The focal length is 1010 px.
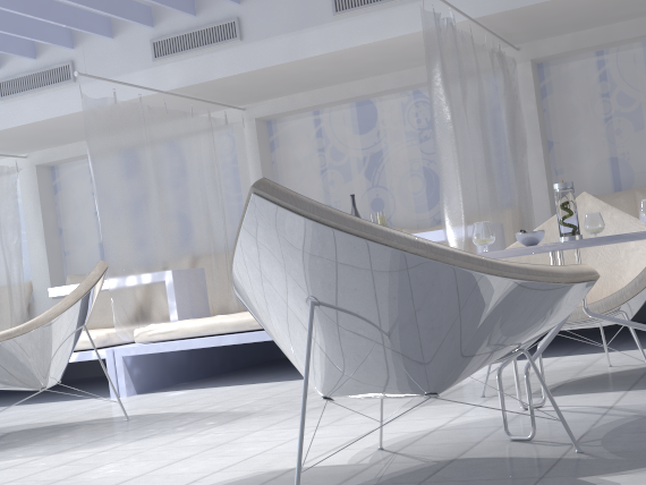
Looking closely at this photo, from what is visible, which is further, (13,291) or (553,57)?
(13,291)

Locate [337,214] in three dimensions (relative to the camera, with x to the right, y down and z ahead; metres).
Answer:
(0.03, -0.06, 2.20)

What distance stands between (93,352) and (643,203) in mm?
4069

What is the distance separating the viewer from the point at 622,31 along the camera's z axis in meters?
6.72

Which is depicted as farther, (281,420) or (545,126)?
(545,126)

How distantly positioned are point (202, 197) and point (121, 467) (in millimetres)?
4110

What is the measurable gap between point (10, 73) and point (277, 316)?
5.82 meters

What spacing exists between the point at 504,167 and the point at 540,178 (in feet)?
2.90

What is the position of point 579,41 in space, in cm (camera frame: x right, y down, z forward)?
(175, -137, 684)

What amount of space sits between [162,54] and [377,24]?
1.61 m

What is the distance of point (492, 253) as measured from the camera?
8.96ft

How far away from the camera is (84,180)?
887 centimetres

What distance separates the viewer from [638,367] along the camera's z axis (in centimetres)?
411

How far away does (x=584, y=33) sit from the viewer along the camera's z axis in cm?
682

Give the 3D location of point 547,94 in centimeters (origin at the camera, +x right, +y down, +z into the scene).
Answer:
(160, -105, 713)

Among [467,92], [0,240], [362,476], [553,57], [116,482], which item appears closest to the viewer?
[362,476]

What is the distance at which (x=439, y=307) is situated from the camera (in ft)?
7.30

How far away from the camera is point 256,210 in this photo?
2.27 m

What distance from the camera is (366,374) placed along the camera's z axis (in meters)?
2.39

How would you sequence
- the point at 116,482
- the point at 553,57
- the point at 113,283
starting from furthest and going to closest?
the point at 553,57 > the point at 113,283 > the point at 116,482

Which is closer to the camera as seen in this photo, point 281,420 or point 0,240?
point 281,420

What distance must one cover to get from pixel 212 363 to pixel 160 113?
1.74 m

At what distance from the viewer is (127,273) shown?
247 inches
